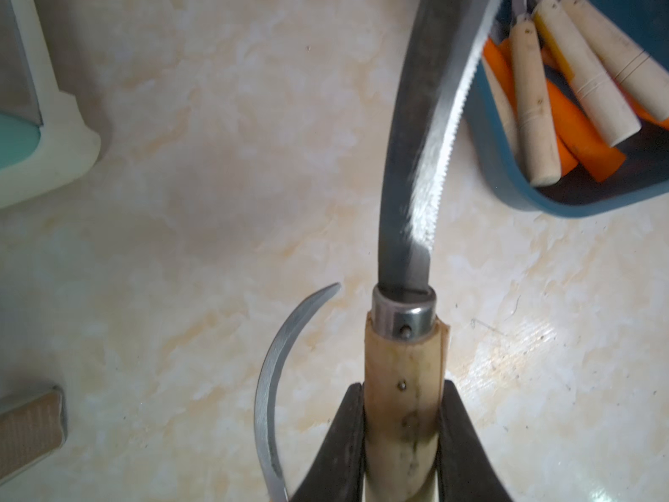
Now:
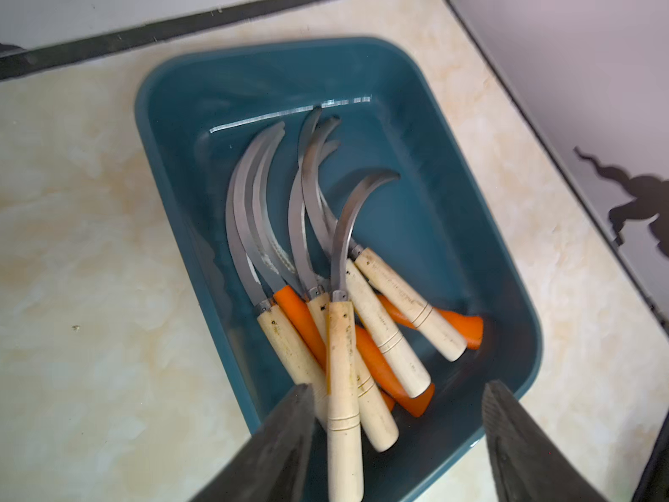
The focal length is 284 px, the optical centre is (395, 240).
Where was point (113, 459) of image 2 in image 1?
[340, 151]
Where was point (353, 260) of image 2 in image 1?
[560, 0]
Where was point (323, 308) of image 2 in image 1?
[527, 35]
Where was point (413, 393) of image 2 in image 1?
[616, 137]
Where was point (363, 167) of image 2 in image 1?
out of view
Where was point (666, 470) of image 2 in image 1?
out of view
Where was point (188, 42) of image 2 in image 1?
out of view
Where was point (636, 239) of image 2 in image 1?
out of view
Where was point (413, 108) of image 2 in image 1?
out of view
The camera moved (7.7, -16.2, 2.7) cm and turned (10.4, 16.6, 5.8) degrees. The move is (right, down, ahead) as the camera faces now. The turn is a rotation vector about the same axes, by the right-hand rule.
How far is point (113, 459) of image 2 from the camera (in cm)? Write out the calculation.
In image 1: (340, 151)
Lens distortion: small, but non-square pixels can throw off triangulation
Depth by eye: about 19.8 cm
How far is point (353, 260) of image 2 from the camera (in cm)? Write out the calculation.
In image 1: (560, 0)
Lens distortion: small, but non-square pixels can throw off triangulation
Depth by eye: about 26.4 cm
